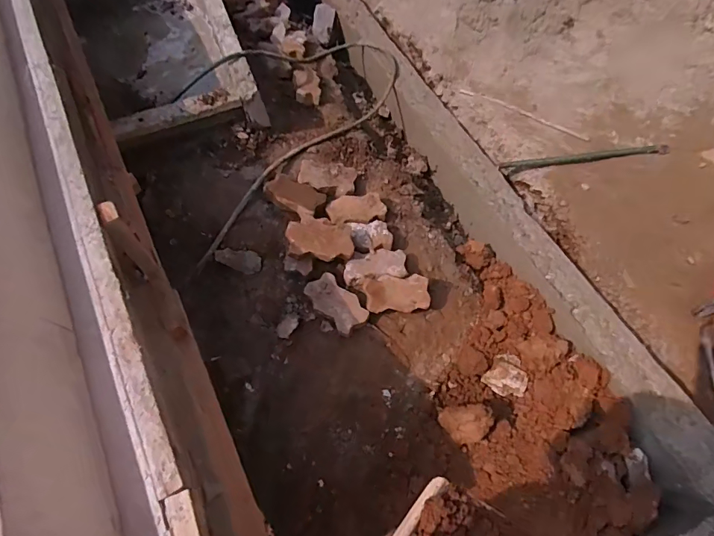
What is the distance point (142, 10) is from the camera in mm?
1989

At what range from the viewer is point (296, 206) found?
4.972 ft

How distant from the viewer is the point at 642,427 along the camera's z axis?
1.225 meters

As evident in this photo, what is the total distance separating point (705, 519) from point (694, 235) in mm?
991

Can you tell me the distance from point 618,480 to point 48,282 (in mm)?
1734

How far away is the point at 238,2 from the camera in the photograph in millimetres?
2220

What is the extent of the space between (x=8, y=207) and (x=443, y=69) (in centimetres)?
177.1

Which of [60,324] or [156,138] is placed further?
[156,138]

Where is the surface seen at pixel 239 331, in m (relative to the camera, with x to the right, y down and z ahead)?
(-0.379, 0.206, 1.368)

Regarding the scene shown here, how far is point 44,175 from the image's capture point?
4.581ft

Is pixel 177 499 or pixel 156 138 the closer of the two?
pixel 177 499

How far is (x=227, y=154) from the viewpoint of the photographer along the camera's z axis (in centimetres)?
159.7

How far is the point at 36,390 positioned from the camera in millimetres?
1002

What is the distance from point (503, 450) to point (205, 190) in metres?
1.335

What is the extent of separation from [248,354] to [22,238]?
67.2 centimetres

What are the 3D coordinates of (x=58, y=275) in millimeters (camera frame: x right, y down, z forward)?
(-857, 20, 1222)

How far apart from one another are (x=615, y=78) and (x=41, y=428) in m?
2.325

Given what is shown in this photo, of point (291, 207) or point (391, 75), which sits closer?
point (291, 207)

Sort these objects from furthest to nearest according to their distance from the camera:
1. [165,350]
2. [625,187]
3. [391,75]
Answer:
[391,75]
[625,187]
[165,350]

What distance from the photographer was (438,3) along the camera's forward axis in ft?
6.931

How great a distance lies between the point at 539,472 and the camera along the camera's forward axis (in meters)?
1.191

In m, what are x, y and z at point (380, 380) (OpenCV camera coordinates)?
(0.073, 0.354, 1.336)

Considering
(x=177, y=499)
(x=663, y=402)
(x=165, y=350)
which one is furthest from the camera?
(x=663, y=402)
